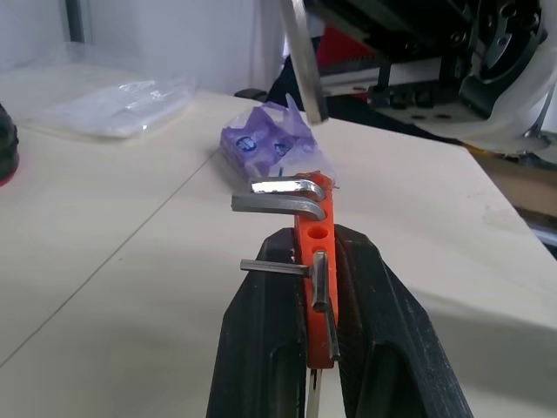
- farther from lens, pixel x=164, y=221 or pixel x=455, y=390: Pixel x=164, y=221
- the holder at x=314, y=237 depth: 7.9 cm
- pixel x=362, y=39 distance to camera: 11.2 cm
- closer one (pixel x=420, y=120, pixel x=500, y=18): Pixel x=500, y=18
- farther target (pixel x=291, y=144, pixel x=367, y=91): Pixel x=291, y=144
